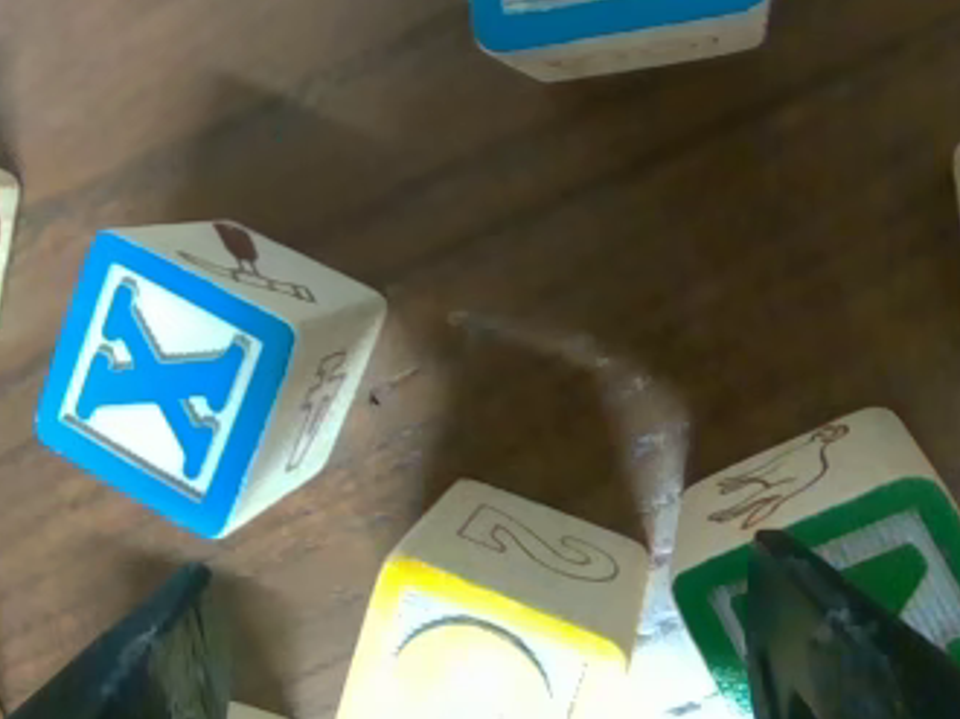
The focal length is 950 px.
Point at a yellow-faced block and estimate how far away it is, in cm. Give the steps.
Pixel: (490, 659)
Edge pixels: (367, 617), (612, 703)
Size in the image = √((612 - 367)² + (703 - 617)²) = 260 px
True size ≈ 2.9 cm
Distance = focal length · true size / size in the image = 950 · 2.9 / 260 = 10.6 cm
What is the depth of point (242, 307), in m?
0.112
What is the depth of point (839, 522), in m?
0.103
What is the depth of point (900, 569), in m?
0.101
